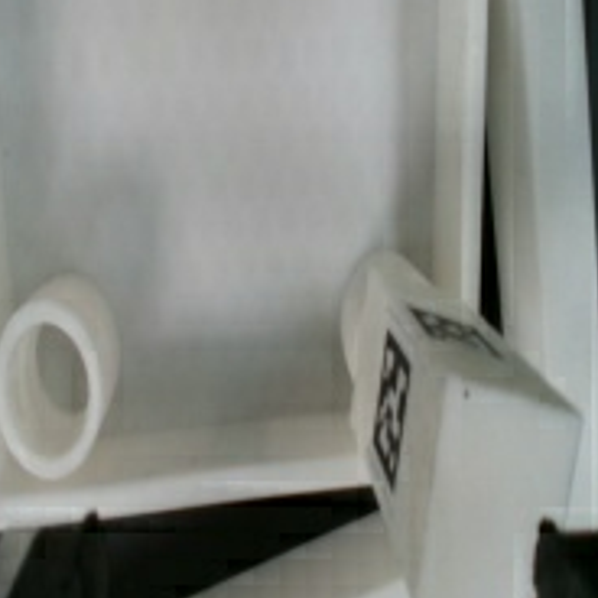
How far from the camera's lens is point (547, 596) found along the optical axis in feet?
0.26

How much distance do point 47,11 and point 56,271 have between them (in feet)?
0.16

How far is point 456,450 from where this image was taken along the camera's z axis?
0.11m

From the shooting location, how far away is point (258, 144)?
0.18 m

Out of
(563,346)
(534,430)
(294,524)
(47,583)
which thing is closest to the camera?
(47,583)

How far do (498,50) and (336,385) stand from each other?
0.09 metres

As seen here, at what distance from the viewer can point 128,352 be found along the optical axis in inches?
7.39

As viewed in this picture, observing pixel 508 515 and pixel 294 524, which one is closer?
pixel 508 515

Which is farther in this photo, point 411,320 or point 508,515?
point 411,320

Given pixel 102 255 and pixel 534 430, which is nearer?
pixel 534 430

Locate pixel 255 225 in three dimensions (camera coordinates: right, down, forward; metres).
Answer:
(-0.016, -0.015, 0.188)

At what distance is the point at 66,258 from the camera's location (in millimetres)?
181

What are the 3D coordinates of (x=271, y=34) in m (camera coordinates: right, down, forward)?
(-0.010, -0.052, 0.180)

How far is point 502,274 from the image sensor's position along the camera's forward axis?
192 millimetres

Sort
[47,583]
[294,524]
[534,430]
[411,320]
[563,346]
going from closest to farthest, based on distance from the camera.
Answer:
[47,583]
[534,430]
[411,320]
[563,346]
[294,524]

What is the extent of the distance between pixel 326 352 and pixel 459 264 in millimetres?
51

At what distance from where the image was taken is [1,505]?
0.535 feet

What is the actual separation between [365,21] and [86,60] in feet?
0.32

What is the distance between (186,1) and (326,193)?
0.06 metres

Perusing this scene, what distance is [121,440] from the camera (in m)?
0.19

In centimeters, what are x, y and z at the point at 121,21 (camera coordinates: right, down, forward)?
(-6.0, -5.3, 17.4)

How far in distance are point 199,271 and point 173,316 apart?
0.01 m

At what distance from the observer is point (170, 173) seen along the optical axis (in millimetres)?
182
